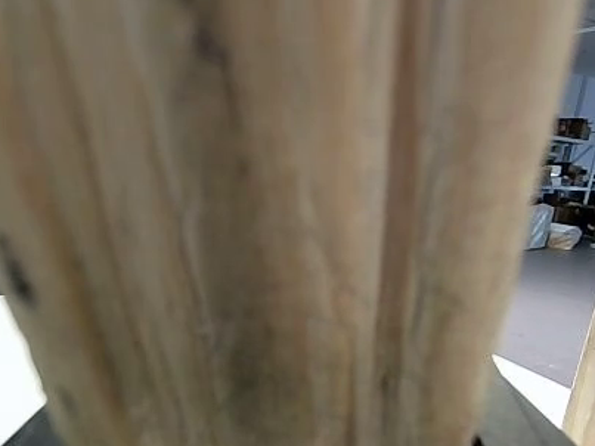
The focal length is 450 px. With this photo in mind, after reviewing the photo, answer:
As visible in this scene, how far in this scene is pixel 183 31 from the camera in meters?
0.041

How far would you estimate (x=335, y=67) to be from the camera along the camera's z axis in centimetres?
4.2

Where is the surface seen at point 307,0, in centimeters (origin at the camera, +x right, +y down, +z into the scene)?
(0.1, -1.8, 4.1)

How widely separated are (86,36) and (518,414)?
0.227ft

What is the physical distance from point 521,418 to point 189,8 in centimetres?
6.5

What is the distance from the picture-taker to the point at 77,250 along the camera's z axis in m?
0.045

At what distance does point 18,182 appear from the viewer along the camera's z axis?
0.043 meters

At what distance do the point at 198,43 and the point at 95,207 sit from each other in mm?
18

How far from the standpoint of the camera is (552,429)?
61 millimetres

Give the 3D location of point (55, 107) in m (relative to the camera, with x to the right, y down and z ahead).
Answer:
(-0.022, -0.010, 0.041)

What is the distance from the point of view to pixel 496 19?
4.2 cm

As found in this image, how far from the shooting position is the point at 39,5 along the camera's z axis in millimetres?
40

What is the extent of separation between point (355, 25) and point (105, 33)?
2.1 centimetres

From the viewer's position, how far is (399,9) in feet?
0.137

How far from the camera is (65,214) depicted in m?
0.044

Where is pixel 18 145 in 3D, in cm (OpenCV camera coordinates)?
(-2.6, -0.7, 4.2)
